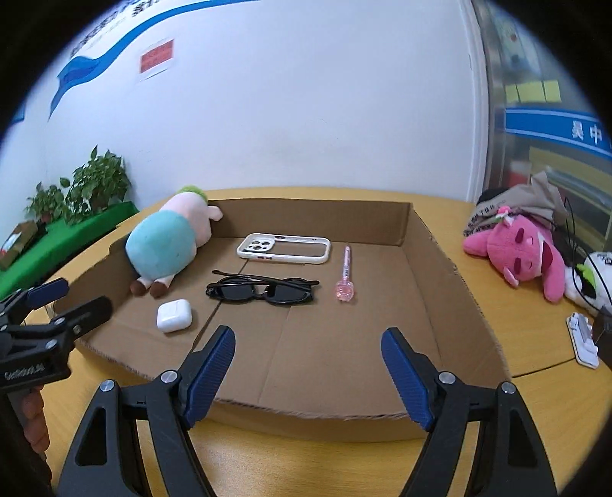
- Give me the depth of pixel (321, 247).
Options: 0.090 m | 0.395 m | 0.189 m
- 0.395 m
- Find the depth of pixel (235, 107).
Options: 0.737 m | 0.086 m | 0.360 m | 0.176 m
- 0.737 m
- How big is the depth gap between pixel (401, 128) and pixel (275, 242)?
Options: 0.168 m | 0.097 m | 0.291 m
- 0.291 m
